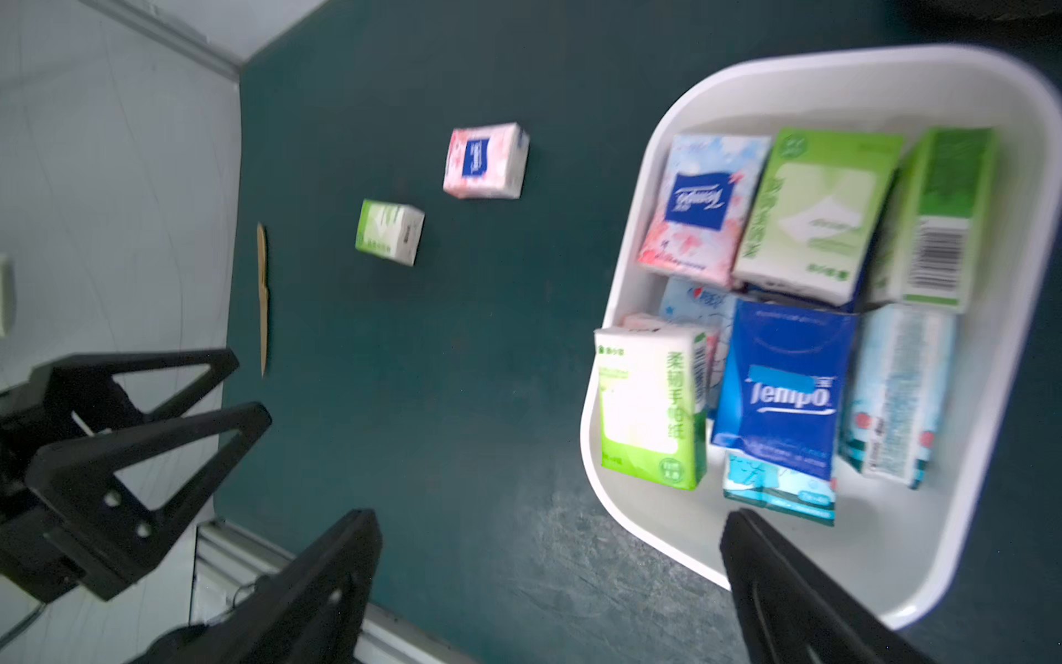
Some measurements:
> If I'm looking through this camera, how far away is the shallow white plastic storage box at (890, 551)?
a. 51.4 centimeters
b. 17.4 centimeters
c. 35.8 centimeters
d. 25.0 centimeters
b. 17.4 centimeters
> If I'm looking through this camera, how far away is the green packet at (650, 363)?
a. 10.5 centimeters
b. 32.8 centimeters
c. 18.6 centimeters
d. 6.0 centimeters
c. 18.6 centimeters
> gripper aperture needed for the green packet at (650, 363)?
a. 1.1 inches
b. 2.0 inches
b. 2.0 inches
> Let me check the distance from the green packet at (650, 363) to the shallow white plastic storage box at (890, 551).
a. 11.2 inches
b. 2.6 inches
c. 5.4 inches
c. 5.4 inches
